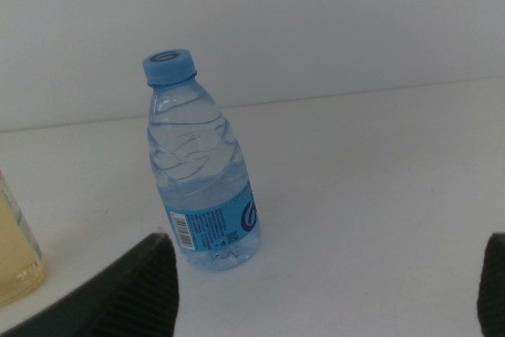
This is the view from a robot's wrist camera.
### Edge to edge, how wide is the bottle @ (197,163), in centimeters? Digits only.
6.2

